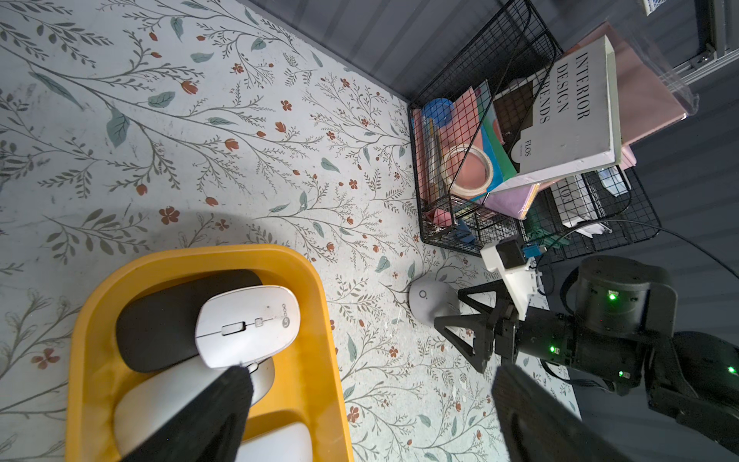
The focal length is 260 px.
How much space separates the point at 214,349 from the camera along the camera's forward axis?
195 millimetres

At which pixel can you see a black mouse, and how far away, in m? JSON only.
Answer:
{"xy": [160, 320], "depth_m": 0.207}

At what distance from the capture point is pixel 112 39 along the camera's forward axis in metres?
0.267

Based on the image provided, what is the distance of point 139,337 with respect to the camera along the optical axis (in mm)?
200

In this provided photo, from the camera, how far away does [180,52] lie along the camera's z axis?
11.97 inches

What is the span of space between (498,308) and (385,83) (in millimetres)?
488

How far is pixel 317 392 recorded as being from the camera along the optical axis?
24.7cm

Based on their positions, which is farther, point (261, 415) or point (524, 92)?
point (524, 92)

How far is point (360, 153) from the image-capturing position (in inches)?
17.12

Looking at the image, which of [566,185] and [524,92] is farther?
[566,185]

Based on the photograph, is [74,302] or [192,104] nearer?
[74,302]

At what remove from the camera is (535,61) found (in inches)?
19.58

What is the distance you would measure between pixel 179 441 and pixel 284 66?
44.2cm

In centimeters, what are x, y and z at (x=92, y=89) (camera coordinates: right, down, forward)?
(-26.0, -12.5, 24.4)

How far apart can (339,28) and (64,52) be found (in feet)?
1.224

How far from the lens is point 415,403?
34.8cm

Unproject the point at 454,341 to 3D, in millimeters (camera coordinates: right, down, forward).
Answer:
(114, 138, 344)

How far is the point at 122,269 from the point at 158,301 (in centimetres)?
5.1
